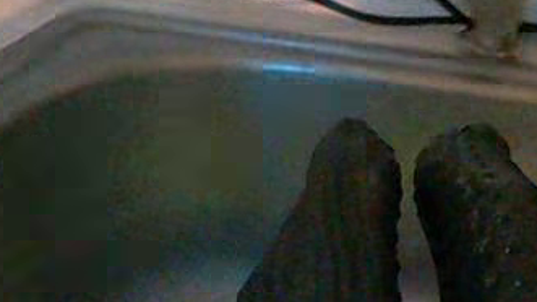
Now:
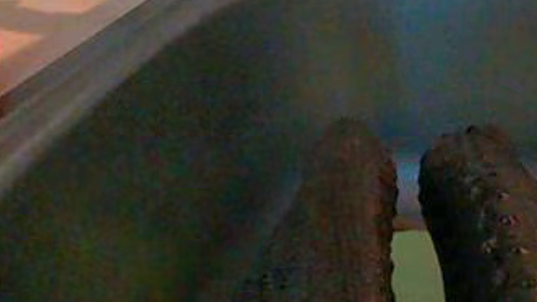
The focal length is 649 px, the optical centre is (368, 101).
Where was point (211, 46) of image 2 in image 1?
[28, 150]
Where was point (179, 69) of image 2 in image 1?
out of view
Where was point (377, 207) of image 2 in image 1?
on the gripper
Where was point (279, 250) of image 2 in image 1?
on the gripper
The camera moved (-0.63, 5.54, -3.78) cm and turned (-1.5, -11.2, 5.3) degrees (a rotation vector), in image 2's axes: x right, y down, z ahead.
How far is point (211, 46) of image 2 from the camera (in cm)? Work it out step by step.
Same point in image 1: (28, 150)
Lens distortion: small
Without the rotation = (28, 150) rotated by (1.5, 11.2, -5.3) degrees = (181, 153)
Parallax in y = 153 - 46 = 107 px
Pixels from centre = 153 - 101 = 52 px
Depth = (focal length * move down - pixels from centre * move ahead) / parallax = (649 * 5.54 - 52 * (-3.78)) / 107 = (3595.46 - (-196.56)) / 107 = 3792.02 / 107 = 35.4 cm
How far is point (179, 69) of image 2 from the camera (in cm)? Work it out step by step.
Same point in image 1: out of view, so can't triangulate
Depth ~ 32.5 cm
